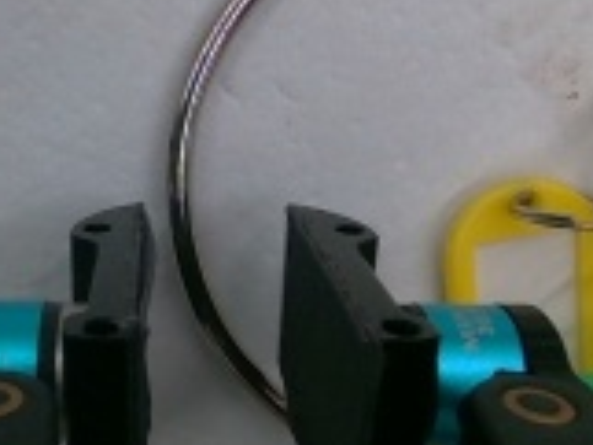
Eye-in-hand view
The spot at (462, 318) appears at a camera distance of 8 centimetres.
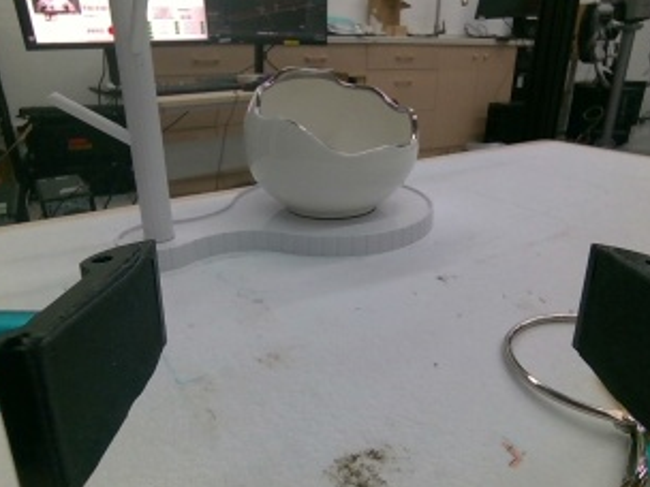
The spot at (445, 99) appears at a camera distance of 348 centimetres.
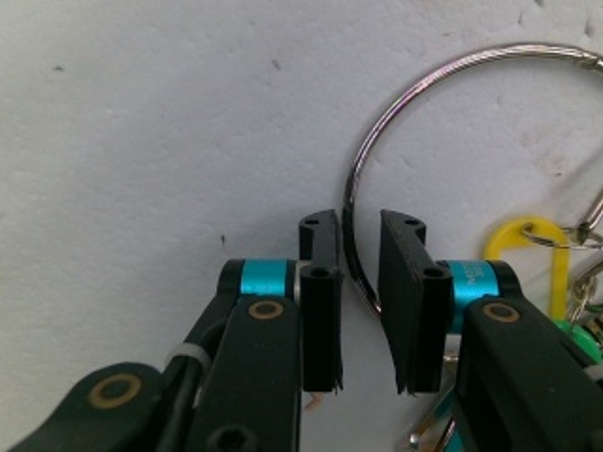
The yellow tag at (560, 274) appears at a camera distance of 11 centimetres.
